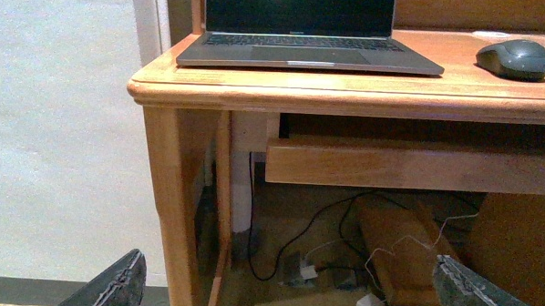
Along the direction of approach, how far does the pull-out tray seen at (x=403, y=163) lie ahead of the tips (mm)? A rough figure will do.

about 277 millimetres

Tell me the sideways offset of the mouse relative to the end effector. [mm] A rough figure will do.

276 millimetres to the right

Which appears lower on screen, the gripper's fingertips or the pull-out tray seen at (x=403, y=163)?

the gripper's fingertips

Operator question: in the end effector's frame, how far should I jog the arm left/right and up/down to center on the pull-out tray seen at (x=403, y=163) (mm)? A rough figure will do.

151 millimetres to the right; 102 millimetres down

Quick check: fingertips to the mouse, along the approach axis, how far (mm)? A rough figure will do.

about 338 millimetres

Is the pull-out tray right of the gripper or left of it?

right

